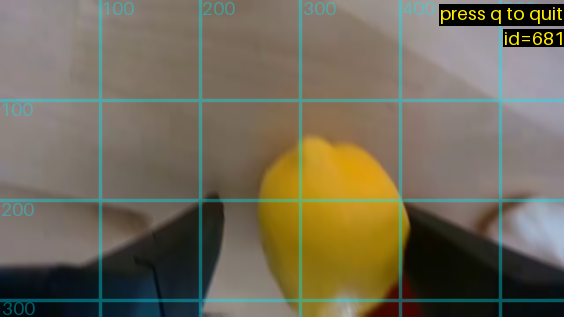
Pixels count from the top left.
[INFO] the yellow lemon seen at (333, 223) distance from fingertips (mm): 33
